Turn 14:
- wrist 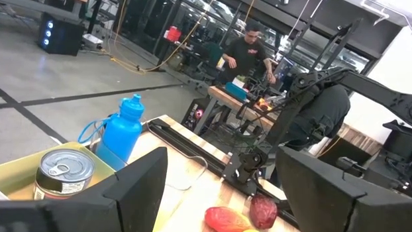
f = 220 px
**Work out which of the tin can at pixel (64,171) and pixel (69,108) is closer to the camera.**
The tin can at pixel (64,171).

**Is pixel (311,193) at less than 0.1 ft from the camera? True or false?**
False.

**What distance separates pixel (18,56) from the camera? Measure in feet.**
8.2 ft.

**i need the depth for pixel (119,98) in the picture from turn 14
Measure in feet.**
9.4 ft.

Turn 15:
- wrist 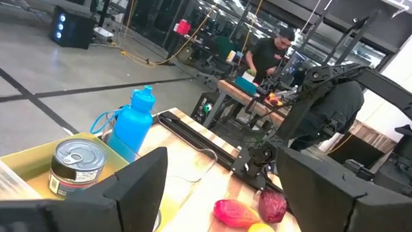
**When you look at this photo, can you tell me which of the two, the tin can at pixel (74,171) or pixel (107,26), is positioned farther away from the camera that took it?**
Pixel (107,26).

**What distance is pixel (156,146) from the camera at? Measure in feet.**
2.1 ft.

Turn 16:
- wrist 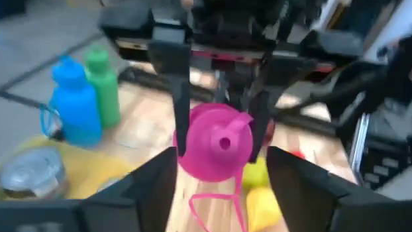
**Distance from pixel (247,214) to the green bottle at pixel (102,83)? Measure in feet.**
1.3 ft.

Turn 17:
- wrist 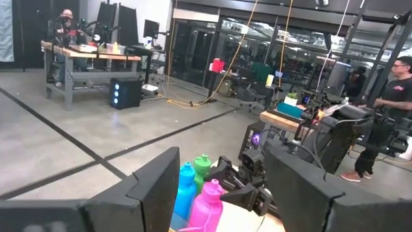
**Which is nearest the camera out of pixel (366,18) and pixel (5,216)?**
Pixel (5,216).

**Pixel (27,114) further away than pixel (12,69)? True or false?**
False.

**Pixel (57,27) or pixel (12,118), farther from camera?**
Pixel (57,27).

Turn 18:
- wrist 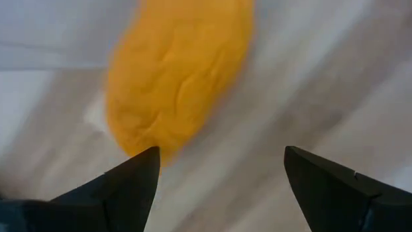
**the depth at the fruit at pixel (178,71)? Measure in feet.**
0.4 ft.

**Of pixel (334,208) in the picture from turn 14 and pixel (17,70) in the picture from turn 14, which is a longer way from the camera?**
Pixel (17,70) in the picture from turn 14.

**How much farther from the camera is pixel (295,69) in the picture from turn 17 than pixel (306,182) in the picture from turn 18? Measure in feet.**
15.1 ft.

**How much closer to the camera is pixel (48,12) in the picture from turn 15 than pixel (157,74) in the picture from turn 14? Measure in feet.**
4.7 ft.

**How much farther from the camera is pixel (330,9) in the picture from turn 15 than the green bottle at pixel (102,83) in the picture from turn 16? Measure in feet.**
11.3 ft.

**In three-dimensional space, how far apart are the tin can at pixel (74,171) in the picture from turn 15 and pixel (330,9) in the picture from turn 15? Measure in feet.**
15.7 ft.

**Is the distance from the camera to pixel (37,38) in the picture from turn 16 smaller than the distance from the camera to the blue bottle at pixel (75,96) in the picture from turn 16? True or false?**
False.

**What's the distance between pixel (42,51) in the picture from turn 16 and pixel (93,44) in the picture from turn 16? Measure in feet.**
1.8 ft.

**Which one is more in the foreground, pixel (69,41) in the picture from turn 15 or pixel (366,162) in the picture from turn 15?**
Pixel (69,41) in the picture from turn 15.

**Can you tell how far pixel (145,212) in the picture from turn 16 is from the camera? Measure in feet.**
0.2 ft.

